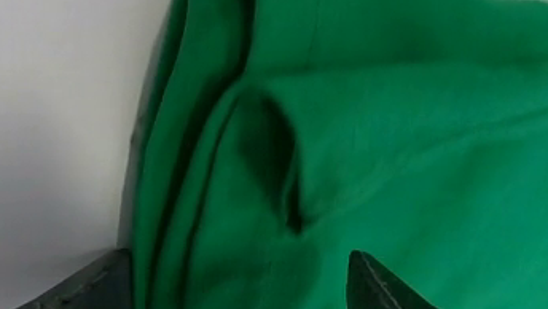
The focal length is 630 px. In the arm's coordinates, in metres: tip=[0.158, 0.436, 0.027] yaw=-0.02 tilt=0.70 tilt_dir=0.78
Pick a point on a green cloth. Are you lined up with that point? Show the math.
Green cloth: pixel (542, 160)
Spot straight below the gripper: (234, 263)
Offset right in the picture: about 0.109 m
Offset up in the picture: about 0.006 m
Picture right, in the arm's axes = (cos(yaw), sin(yaw)) = (cos(-0.02), sin(-0.02)) = (1.000, -0.020)
Picture up, in the arm's axes = (-sin(yaw), cos(yaw)) = (0.020, 1.000)
Move = offset right * picture right + offset up * picture up = 0.109 * (1.000, -0.020) + 0.006 * (0.020, 1.000) = (0.109, 0.004) m
Goal = tip + move = (0.158, 0.436) + (0.109, 0.004) = (0.267, 0.440) m
Distance to move = sqrt(0.109^2 + 0.004^2) = 0.109 m
Lined up (within 0.02 m)? 0.109 >= 0.02, so no
